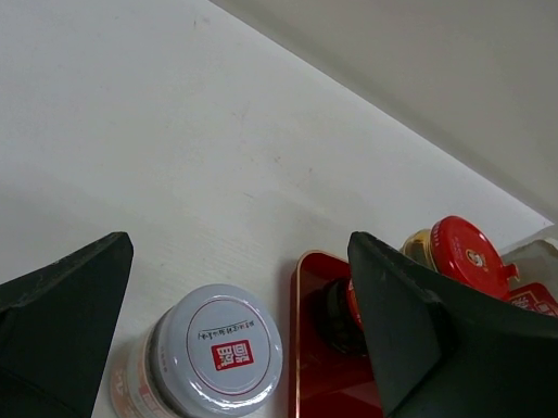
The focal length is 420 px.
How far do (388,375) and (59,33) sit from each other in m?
0.384

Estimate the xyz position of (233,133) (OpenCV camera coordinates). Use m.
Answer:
(-0.045, -0.076, 0.422)

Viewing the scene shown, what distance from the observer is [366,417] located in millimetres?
341

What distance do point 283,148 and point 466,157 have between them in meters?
0.404

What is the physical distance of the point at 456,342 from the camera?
7.5 cm

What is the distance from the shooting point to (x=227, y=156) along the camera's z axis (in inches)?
15.71

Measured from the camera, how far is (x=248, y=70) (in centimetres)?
49.1

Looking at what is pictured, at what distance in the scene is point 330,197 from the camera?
459mm

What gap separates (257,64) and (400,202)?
9.60 inches

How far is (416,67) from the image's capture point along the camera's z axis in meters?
0.613

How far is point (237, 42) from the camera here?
0.506 meters

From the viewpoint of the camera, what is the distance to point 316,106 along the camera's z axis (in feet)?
1.755

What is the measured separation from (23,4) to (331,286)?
359mm

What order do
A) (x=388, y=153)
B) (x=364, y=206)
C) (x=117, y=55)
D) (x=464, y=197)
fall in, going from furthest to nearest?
(x=464, y=197)
(x=388, y=153)
(x=364, y=206)
(x=117, y=55)

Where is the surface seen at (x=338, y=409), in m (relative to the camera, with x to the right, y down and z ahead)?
(0.045, 0.153, 0.329)

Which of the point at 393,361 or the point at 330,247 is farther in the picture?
the point at 330,247

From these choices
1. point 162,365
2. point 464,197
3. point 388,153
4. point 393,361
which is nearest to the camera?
point 393,361

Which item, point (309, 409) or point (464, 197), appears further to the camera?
point (464, 197)

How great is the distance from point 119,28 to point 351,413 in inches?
15.87

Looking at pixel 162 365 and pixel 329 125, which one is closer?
pixel 162 365

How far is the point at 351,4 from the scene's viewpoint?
0.548 meters

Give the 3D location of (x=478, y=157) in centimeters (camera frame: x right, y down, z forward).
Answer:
(33.4, -8.6, 72.7)

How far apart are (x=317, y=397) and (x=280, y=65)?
1.277ft
